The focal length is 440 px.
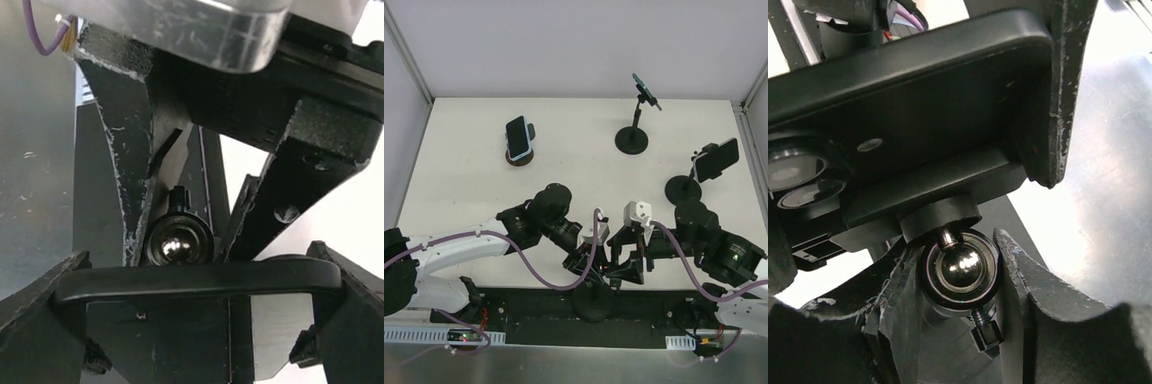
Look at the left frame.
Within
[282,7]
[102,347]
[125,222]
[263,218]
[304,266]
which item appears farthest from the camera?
[125,222]

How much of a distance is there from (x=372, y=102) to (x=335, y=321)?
0.058 meters

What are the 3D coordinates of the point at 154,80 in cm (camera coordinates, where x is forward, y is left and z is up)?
(12.4, 1.0, 3.1)

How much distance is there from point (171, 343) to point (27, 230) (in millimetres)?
330

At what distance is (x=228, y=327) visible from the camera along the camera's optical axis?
0.120m

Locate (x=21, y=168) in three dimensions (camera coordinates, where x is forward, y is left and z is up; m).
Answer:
(0.455, 0.174, 0.023)

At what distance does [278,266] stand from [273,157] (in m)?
0.036

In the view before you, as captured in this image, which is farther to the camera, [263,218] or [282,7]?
[263,218]

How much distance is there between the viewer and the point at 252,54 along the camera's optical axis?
0.067 meters

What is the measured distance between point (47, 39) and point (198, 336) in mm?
482

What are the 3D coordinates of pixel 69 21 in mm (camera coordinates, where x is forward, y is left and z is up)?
(511, 140, 195)

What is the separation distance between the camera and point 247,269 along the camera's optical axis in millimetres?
103

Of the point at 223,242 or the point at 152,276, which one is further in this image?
the point at 223,242

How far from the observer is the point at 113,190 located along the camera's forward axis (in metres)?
0.420

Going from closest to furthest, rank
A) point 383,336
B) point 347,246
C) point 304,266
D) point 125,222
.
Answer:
point 383,336 < point 304,266 < point 125,222 < point 347,246

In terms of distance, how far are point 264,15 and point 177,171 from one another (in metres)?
0.135

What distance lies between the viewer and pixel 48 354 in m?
0.104

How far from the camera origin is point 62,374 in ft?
0.370

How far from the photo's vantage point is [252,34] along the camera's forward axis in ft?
0.211

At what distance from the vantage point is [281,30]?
6.7cm

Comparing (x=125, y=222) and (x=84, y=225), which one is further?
(x=84, y=225)

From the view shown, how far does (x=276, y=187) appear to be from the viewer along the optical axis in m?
0.137

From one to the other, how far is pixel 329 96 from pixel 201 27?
2.41 inches
